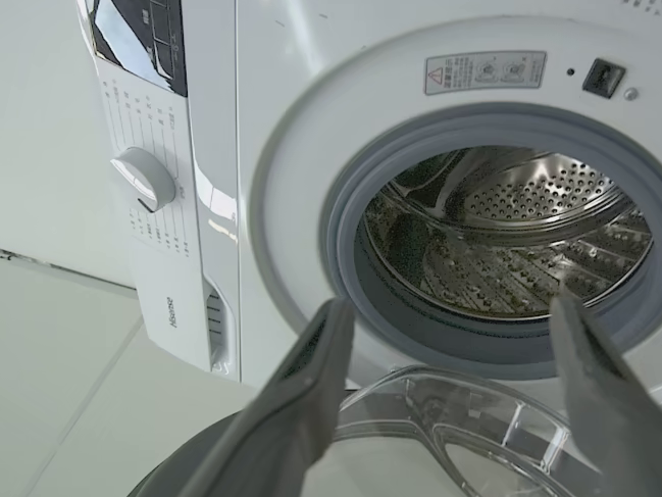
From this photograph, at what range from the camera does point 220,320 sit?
1.988ft

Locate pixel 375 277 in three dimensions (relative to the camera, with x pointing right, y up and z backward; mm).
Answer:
(49, -31, -569)

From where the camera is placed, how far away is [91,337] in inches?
66.20

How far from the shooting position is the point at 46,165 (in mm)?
1537

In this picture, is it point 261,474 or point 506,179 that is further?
point 506,179

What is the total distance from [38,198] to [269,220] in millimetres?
1386

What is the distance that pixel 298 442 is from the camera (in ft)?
0.274

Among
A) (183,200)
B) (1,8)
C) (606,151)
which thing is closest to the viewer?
(606,151)

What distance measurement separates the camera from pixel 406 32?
12.64 inches

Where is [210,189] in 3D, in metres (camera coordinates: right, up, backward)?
(-0.100, 0.050, -0.469)

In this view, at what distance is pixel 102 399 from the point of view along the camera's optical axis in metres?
1.537

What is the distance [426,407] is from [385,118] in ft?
1.093

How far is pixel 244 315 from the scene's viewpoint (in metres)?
0.584

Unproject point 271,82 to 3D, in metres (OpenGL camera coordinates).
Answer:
(-0.039, 0.115, -0.378)

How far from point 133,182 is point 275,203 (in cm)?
11.9

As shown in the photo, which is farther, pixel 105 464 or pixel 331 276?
pixel 105 464

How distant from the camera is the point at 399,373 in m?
0.595

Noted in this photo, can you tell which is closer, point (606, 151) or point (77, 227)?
point (606, 151)

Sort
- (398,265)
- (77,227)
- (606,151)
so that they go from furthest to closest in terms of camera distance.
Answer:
(77,227)
(398,265)
(606,151)

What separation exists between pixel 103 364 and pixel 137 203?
1257mm

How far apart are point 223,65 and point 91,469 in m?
1.337

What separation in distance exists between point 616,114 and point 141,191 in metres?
0.390

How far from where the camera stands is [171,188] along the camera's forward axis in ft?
1.586
